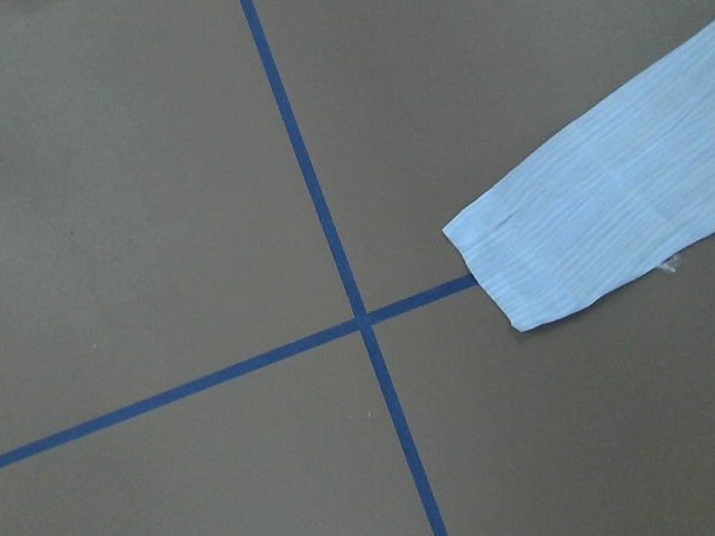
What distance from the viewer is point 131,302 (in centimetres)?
45.5

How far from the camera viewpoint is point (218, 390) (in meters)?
0.438

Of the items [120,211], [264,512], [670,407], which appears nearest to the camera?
[670,407]

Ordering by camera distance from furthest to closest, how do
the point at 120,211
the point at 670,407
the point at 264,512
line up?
the point at 120,211 → the point at 264,512 → the point at 670,407

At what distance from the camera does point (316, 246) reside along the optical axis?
1.441ft

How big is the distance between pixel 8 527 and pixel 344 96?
455 mm

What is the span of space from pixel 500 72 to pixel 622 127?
102 millimetres

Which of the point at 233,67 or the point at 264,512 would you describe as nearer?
the point at 264,512

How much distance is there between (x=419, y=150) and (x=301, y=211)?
0.107 m

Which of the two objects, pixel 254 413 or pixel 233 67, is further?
pixel 233 67

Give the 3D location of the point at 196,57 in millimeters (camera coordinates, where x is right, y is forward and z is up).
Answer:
(-139, 470, 182)

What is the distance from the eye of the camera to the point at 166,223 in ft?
1.503

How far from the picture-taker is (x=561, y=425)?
0.401 metres

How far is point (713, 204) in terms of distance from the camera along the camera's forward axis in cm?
40.1

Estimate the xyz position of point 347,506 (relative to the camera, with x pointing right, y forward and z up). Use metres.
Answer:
(-0.008, 0.416, -0.183)

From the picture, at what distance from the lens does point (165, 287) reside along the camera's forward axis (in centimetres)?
45.2

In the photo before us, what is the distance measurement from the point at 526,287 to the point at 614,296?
0.211 ft

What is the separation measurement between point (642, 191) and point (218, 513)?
1.349 ft

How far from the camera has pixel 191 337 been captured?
0.445 m

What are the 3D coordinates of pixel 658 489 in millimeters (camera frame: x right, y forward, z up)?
(217, 388, -160)

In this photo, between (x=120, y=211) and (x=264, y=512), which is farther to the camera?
(x=120, y=211)

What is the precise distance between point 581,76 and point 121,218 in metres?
0.394

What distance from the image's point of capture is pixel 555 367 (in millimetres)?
406
